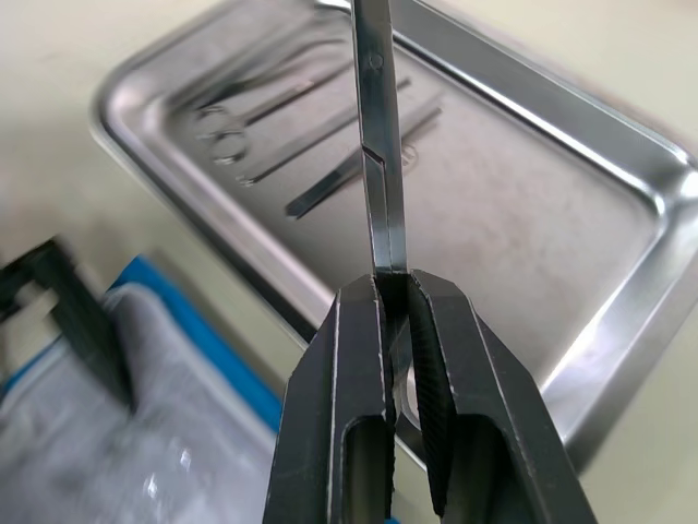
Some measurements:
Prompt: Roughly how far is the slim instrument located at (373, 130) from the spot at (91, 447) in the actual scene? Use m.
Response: About 0.181 meters.

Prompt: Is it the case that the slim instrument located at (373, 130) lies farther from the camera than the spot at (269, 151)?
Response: no

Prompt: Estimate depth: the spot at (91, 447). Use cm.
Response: 18.0 centimeters, roughly.

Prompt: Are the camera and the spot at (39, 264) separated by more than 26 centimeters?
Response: no

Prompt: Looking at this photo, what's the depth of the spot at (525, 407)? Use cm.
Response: About 6.0 centimeters from the camera.

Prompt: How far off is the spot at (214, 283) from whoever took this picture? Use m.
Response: Somewhere near 0.214 meters.

